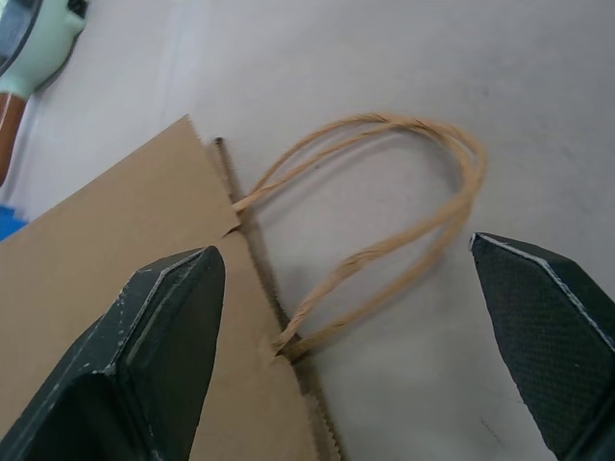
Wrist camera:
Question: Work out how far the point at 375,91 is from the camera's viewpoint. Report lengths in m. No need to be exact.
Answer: 0.15m.

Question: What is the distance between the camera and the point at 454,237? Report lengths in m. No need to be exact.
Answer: 0.12m.

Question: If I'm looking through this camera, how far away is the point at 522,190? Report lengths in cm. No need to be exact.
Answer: 11cm.

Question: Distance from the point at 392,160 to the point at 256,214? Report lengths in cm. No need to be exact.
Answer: 7cm.

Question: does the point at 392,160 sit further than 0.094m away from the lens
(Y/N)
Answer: Y.

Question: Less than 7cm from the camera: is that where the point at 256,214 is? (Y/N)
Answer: N.

